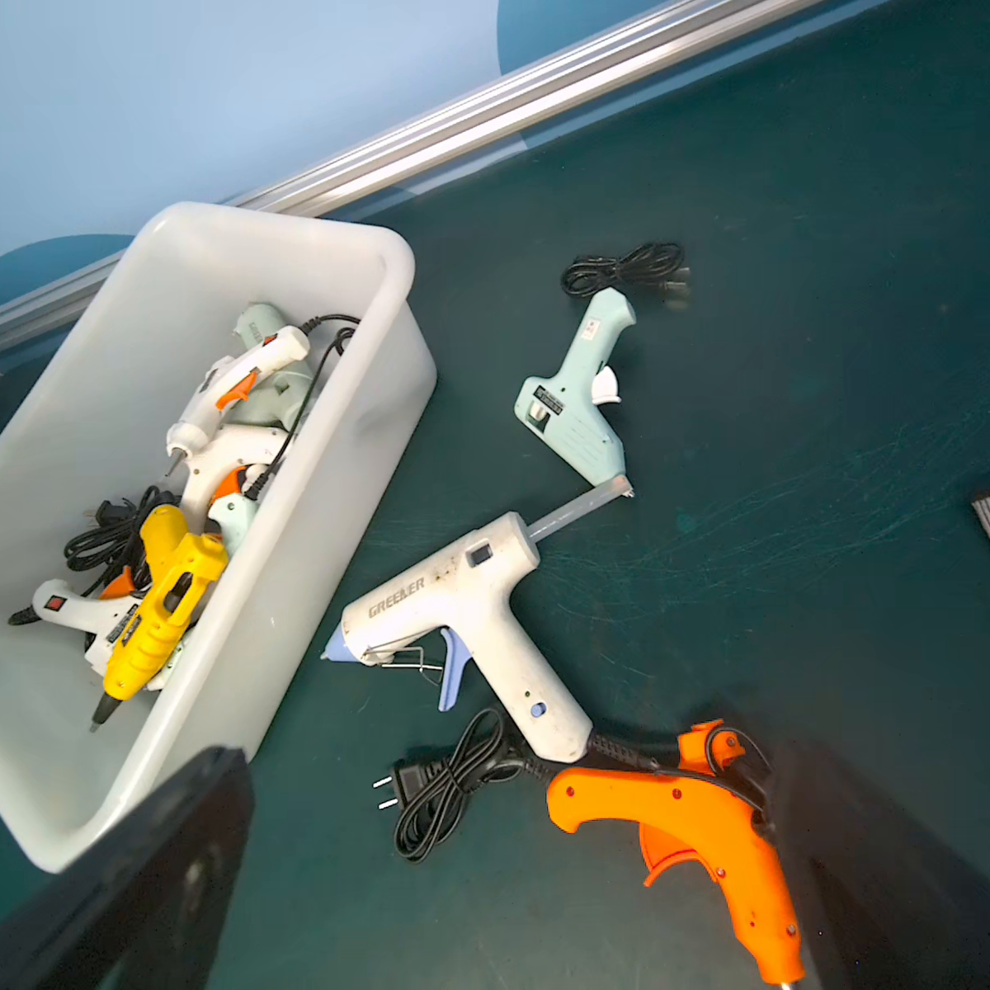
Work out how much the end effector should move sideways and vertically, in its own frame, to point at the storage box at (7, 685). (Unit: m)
To line the gripper up with the storage box at (7, 685) in its own frame, it should move 0.338 m to the left and 0.205 m down.
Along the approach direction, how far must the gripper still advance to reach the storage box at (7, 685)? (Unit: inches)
Something like 8.3 in.
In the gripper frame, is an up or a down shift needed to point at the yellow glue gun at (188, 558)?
In the gripper's frame, the vertical direction toward the yellow glue gun at (188, 558) is down.
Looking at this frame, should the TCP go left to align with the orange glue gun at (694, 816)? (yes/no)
no
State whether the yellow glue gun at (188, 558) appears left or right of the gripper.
From what I can see, left.
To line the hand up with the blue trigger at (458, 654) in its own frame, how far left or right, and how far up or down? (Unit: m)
To line the gripper up with the blue trigger at (458, 654) in its own frame, it should move 0.030 m to the left and 0.180 m down.
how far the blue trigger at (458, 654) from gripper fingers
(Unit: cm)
About 28.3 cm from the blue trigger at (458, 654).
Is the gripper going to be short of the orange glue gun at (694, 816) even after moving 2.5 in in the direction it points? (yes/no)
yes
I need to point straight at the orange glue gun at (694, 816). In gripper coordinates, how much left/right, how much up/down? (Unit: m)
The alignment correction needed for the orange glue gun at (694, 816) in the gripper frame is 0.101 m to the right and 0.195 m down.
